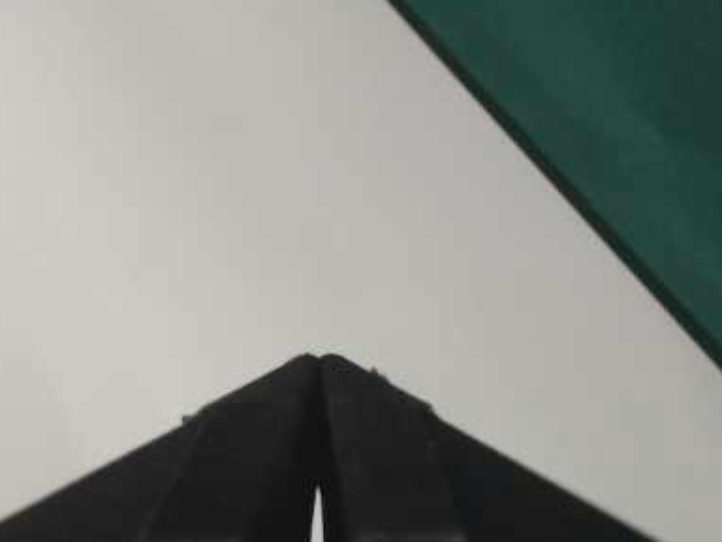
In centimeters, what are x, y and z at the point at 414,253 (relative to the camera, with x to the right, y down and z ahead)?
(1.6, -0.5, 36.1)

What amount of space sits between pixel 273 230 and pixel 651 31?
0.465 feet

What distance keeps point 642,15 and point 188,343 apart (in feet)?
0.612

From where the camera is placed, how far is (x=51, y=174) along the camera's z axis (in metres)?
0.399

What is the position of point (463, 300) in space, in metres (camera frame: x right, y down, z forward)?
(0.029, 0.008, 0.348)

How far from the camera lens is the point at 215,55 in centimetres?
42.2

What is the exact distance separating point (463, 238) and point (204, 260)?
0.078 m

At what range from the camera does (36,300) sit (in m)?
0.368

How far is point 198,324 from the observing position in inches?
13.95

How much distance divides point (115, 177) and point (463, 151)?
11.1 centimetres

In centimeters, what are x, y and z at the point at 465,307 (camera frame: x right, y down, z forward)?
(2.9, 1.0, 34.7)

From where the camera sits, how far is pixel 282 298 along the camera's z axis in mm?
357

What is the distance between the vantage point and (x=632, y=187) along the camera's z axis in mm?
367

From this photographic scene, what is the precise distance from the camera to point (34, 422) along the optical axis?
34.0cm

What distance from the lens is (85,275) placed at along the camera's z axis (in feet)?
1.219

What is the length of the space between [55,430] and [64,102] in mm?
131

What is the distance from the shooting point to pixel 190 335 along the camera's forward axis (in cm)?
35.2

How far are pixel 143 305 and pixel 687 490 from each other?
16.3 cm
